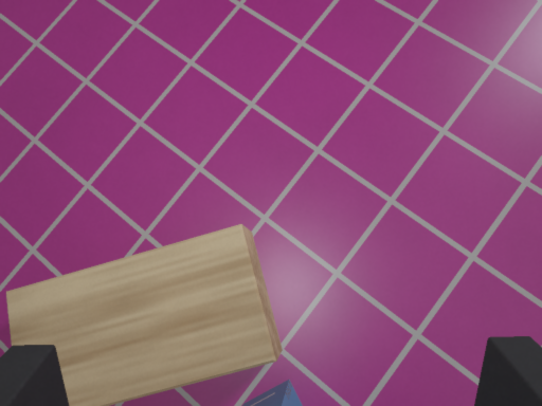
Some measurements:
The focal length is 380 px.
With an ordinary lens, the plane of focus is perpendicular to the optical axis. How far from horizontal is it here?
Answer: roughly 14 deg
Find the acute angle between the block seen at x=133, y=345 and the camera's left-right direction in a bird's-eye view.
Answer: roughly 15 deg
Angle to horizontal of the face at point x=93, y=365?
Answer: roughly 0 deg
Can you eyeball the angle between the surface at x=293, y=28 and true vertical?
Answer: roughly 90 deg
